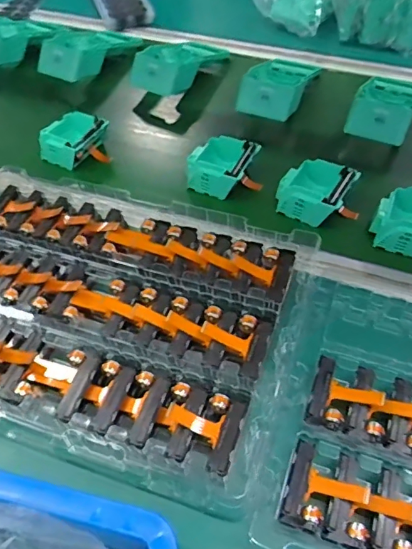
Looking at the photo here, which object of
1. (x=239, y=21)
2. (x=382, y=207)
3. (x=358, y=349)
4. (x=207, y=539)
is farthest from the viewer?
(x=239, y=21)

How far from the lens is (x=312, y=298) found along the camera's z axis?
471 millimetres

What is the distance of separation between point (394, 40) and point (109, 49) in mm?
522

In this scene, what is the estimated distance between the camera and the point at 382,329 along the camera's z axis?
1.530 feet

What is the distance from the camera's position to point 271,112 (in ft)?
2.284

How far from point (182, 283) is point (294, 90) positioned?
38.3cm

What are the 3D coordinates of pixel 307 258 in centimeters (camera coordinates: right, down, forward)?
(10.9, -1.7, 51.0)

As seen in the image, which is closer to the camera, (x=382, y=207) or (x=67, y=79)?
(x=382, y=207)

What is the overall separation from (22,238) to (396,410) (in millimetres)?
405

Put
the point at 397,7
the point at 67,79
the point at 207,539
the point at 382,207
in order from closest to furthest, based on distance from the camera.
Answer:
the point at 207,539, the point at 382,207, the point at 67,79, the point at 397,7

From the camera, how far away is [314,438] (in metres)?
0.376

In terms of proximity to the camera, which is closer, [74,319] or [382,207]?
[74,319]

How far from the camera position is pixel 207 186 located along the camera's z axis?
60.5cm

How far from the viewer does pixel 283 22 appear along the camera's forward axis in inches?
37.10

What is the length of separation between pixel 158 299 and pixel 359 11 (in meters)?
0.725

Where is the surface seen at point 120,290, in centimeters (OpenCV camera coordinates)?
(-8.3, 1.6, 45.7)

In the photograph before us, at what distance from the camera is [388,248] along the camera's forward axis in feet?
1.796

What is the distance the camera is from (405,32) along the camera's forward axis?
890 mm

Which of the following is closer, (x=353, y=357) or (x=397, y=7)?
(x=353, y=357)

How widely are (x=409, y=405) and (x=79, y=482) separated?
28.6 centimetres

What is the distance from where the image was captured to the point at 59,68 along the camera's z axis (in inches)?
30.87

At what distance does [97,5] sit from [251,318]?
840 mm

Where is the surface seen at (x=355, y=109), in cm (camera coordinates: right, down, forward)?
(21.1, -23.2, 68.9)
